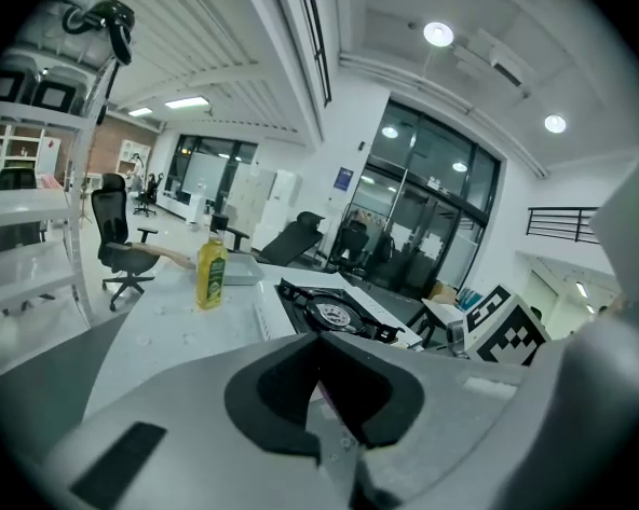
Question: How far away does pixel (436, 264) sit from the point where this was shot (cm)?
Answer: About 350.6 cm from the camera.

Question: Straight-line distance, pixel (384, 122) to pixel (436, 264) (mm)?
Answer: Close to 3664 mm.

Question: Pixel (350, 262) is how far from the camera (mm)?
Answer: 2816 mm, roughly.

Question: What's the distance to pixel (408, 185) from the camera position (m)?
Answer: The camera is 3.270 m from pixel (408, 185).

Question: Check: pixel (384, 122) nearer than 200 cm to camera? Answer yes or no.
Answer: No.

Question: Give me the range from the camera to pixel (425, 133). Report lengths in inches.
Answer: It's 119.2 in away.

